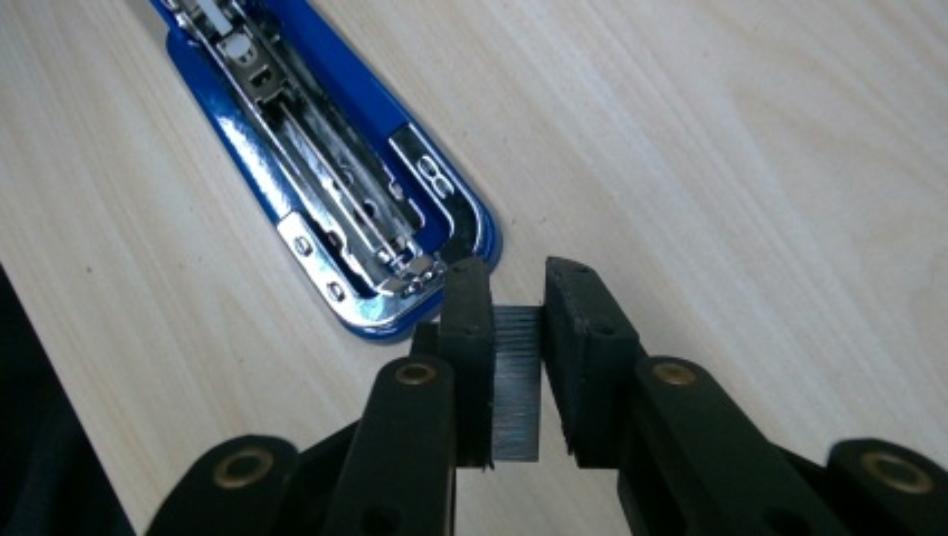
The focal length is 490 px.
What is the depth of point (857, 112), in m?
0.150
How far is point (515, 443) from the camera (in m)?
0.101
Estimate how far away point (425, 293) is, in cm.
14.9
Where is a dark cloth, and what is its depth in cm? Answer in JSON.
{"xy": [57, 496], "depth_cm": 19.8}
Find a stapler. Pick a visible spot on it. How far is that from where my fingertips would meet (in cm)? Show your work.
Where the fingertips would meet: at (511, 296), depth ~ 11.2 cm
Stapler: at (376, 213), depth ~ 15.2 cm
Forward = object depth - fingertip depth = 15.2 - 11.2 = 4.0 cm
Right of the fingertips ~ -3.9 cm
Down from the fingertips ~ -2.4 cm
Distance = sqrt(forward**2 + right**2 + down**2) = sqrt(4.0**2 + (-3.9)**2 + (-2.4)**2) = 6.1 cm
